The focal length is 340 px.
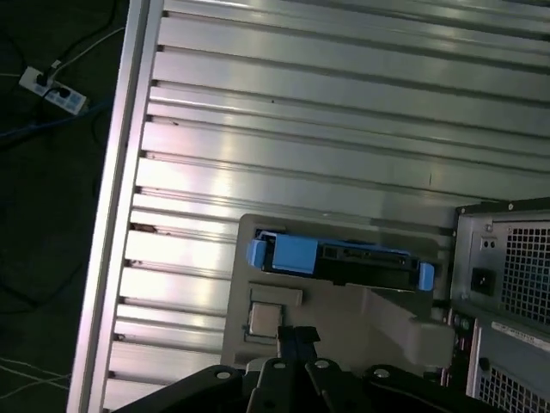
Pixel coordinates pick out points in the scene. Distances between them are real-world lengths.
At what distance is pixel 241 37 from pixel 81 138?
3.428 feet

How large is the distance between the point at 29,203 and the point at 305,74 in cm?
120.0

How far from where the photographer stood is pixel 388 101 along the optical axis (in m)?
0.384

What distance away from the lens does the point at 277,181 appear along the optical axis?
0.376 metres

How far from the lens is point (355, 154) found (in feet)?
1.246

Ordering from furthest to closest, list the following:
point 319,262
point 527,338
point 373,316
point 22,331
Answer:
point 22,331 → point 373,316 → point 527,338 → point 319,262

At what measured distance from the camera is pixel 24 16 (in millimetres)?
1217

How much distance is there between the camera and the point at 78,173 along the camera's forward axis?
1.195 m

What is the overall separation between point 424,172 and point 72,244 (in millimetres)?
1194

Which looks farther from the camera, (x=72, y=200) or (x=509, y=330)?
(x=72, y=200)

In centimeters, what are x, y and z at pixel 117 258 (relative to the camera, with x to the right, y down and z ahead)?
(-16.8, 5.2, 36.7)

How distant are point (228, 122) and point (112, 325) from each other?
253mm

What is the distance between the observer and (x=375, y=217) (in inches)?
14.83

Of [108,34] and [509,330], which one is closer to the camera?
[509,330]

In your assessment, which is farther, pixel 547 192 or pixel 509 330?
pixel 547 192

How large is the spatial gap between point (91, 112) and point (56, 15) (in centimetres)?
38.4

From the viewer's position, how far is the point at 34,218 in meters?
1.179

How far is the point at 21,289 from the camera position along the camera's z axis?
1167 mm

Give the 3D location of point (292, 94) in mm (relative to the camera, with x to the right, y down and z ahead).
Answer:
(22, -130, 382)

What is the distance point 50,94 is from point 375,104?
123.8 centimetres

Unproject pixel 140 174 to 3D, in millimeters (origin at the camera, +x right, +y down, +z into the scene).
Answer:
(-145, -40, 372)

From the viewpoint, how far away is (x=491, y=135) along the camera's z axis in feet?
1.264

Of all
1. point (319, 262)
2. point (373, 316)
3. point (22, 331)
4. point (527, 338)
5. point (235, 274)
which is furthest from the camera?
point (22, 331)
